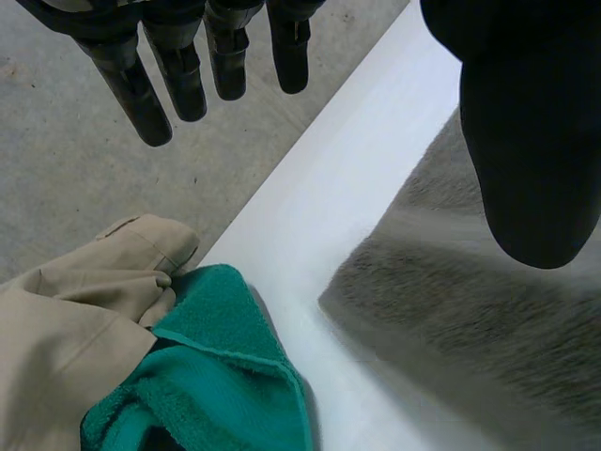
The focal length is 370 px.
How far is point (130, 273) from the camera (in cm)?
32.4
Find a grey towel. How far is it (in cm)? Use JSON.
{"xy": [498, 334], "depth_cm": 18.8}
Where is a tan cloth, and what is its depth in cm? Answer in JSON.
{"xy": [76, 314], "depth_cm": 23.6}
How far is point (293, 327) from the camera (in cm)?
31.5
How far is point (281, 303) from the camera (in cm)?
35.8
